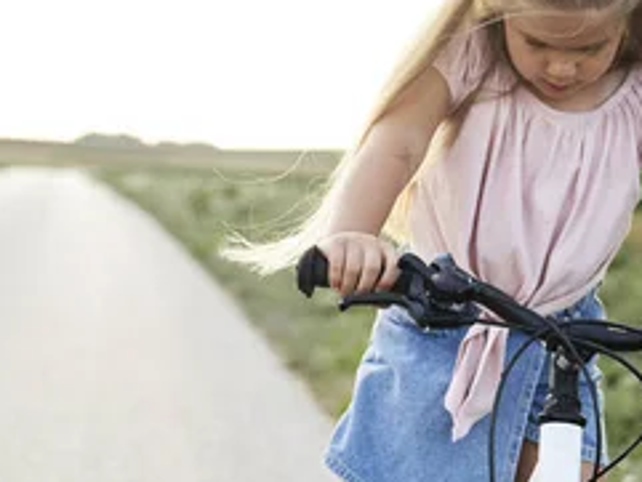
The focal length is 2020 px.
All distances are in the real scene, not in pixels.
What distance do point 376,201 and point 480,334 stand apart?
28cm

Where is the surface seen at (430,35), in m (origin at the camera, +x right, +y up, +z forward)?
(0.17, 0.33, 3.23)

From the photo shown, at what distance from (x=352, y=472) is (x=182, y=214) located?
111 ft

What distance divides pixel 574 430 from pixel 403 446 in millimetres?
526

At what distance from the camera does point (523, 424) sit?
315 centimetres

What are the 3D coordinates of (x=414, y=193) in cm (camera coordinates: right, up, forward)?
(16, 8, 340)

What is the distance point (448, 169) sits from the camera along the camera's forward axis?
3301mm

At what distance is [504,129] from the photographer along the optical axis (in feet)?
10.6

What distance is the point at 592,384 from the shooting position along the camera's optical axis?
3055 millimetres

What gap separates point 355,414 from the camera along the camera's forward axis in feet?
10.6

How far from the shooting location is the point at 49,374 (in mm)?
11793

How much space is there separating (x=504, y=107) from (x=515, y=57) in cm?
12

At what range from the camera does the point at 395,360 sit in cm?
322

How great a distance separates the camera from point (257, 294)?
1718cm

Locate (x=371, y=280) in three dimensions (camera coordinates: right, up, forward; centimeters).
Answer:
(7, -6, 280)

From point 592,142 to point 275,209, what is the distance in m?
31.1

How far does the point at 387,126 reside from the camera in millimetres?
3248
